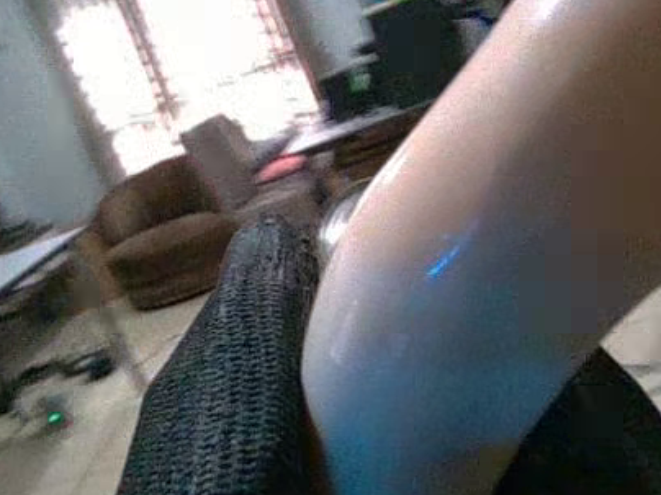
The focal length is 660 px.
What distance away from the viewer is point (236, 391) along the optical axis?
6.2cm

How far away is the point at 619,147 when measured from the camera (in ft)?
0.200

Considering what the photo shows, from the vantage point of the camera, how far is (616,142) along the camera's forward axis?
0.061 metres

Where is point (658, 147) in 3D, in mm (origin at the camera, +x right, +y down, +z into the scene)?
(30, -9, 60)

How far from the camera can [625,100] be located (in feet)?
0.195

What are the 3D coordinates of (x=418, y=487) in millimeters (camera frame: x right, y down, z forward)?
(8, 21, 60)

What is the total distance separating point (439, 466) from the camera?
59 mm

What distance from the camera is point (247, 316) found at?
0.072 m

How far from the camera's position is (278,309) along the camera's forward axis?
0.238 feet

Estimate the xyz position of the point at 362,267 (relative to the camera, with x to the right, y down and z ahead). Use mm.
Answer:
(3, 2, 59)

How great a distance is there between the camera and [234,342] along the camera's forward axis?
2.68 inches

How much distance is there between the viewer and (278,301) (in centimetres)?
7.5
